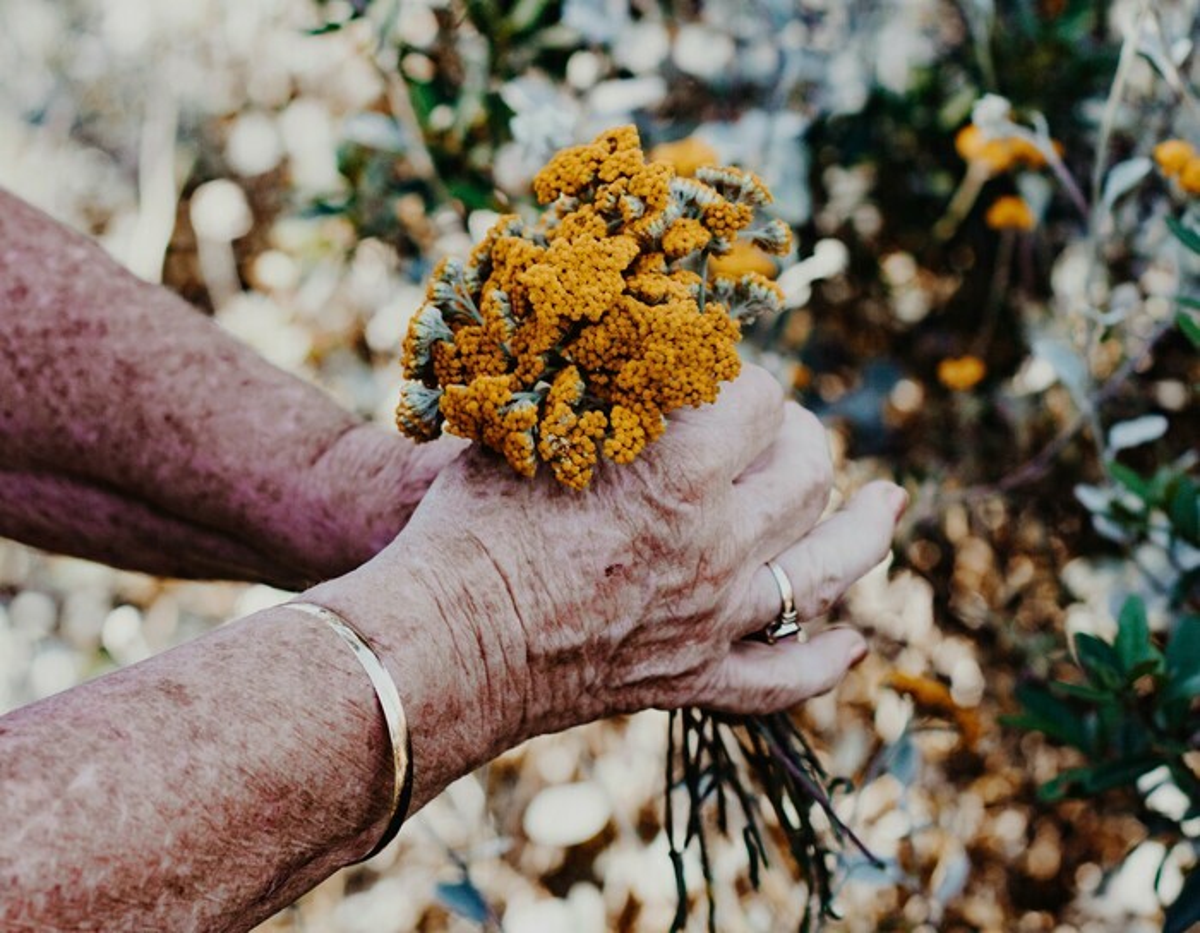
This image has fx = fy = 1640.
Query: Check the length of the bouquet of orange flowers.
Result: Around 20.3 cm, longest side.
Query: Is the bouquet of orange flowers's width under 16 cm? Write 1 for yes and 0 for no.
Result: 1
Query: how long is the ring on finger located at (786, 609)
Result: Roughly 2.2 cm at its longest.
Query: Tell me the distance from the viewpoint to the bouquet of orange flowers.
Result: The depth is 41.7 cm.
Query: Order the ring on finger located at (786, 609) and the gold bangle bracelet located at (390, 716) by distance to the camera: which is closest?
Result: The gold bangle bracelet is nearer the lens.
